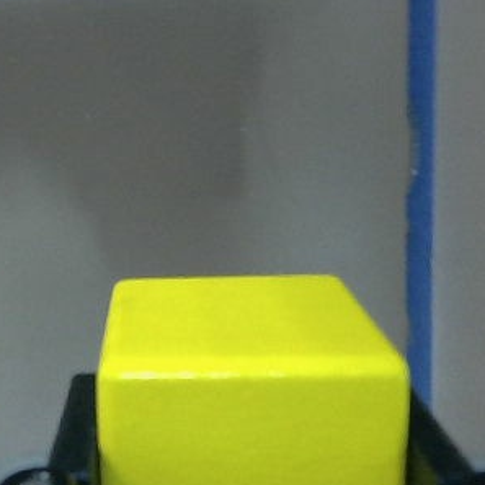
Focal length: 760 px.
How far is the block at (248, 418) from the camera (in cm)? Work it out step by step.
Real span ≈ 4.9 cm
Edge pixels: (97, 418), (407, 418)
Apparent span = 407 − 97 = 310 px
Depth = focal length × real span ÷ apparent span = 760 × 4.9 ÷ 310 = 12.0 cm
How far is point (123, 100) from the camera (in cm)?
25.7
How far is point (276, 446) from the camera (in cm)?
11.8
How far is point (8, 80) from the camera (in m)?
0.25
